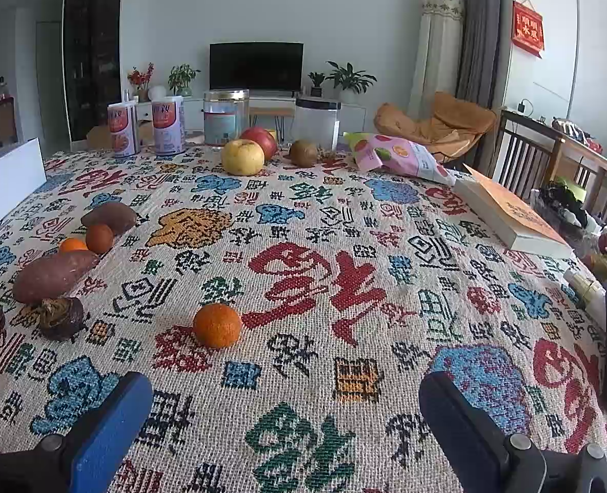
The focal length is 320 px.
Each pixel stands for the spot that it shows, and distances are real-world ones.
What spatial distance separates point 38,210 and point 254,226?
371mm

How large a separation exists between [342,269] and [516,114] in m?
2.327

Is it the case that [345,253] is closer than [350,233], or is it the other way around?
[345,253]

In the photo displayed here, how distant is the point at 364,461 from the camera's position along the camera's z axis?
0.458 feet

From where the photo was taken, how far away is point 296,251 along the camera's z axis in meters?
0.311

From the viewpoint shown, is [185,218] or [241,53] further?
[241,53]

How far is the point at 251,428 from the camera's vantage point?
15.2 cm

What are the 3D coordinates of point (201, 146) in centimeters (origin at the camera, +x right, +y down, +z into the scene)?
(-21.8, -22.2, 63.9)

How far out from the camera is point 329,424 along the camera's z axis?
0.160 metres

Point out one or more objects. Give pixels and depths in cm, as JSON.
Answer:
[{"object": "book", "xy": [512, 218], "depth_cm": 36.8}, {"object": "kiwi", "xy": [303, 153], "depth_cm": 52.6}, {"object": "snack bag", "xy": [397, 159], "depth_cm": 52.8}, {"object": "red apple", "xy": [261, 139], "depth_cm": 51.1}, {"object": "lone orange", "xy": [218, 325], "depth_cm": 19.1}, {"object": "yellow apple", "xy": [242, 157], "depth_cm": 46.0}]

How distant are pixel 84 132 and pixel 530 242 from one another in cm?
389.1

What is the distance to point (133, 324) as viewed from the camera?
0.683 ft

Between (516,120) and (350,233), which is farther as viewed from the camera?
(516,120)

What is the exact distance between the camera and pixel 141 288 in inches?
9.58

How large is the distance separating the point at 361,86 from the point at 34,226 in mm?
2883

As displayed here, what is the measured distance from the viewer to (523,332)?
0.232 metres

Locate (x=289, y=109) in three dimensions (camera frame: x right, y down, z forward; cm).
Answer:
(-10.4, -120.6, 259.6)

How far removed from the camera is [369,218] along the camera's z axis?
1.280 ft
